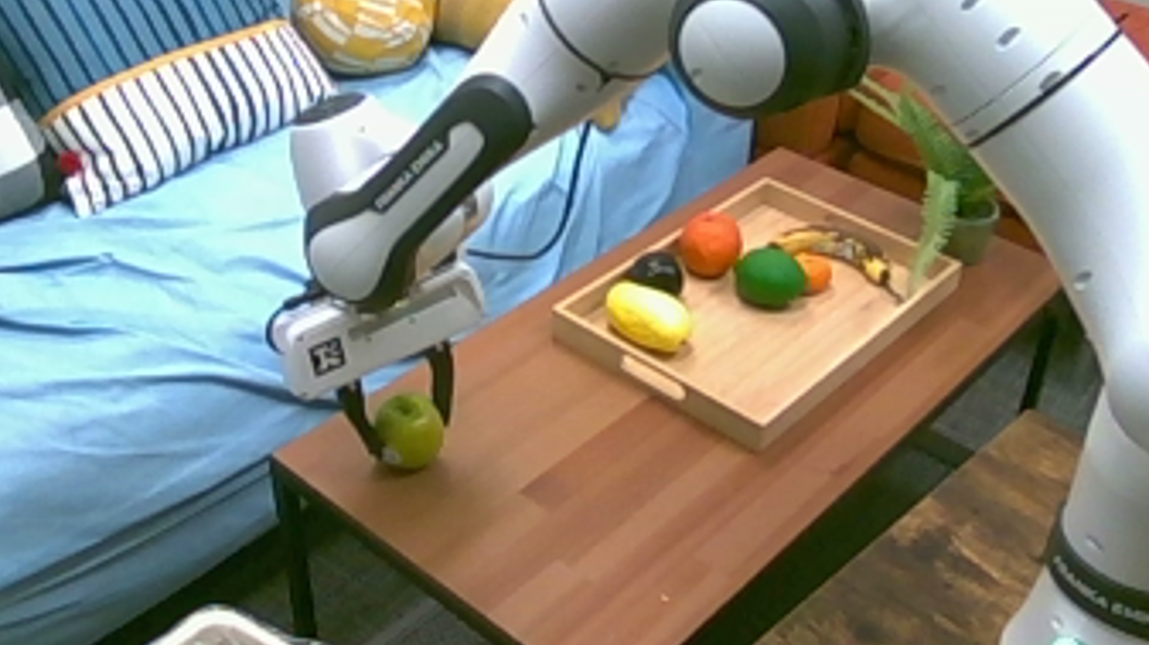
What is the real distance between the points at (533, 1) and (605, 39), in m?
0.061
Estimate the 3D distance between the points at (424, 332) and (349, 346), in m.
0.075
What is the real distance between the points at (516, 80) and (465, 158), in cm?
6.9
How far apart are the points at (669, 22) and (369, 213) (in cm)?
27.4
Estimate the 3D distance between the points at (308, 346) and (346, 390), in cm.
6.8
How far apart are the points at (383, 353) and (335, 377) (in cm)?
5.0
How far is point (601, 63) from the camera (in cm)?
94.0
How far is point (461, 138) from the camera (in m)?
0.974
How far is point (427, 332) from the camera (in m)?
1.272
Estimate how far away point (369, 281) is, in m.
1.057
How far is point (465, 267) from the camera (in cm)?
126.0
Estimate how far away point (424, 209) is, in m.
1.012
